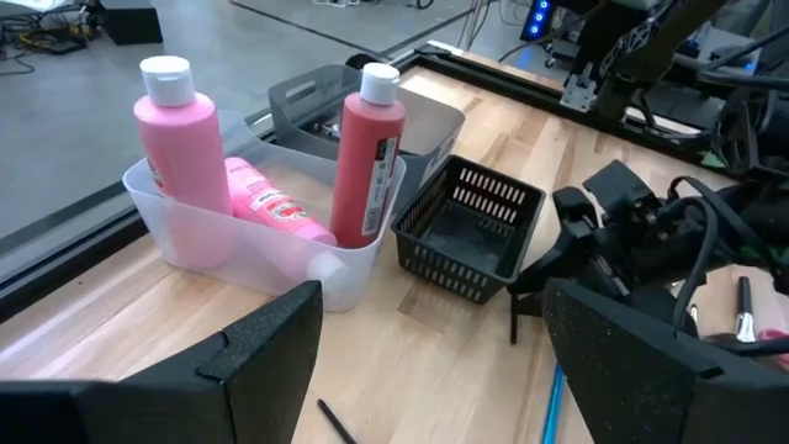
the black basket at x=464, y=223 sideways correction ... Right: 0.062 metres.
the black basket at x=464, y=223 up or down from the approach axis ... Down.
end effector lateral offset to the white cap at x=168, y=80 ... Left: 0.150 metres.
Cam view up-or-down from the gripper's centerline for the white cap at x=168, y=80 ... Up.
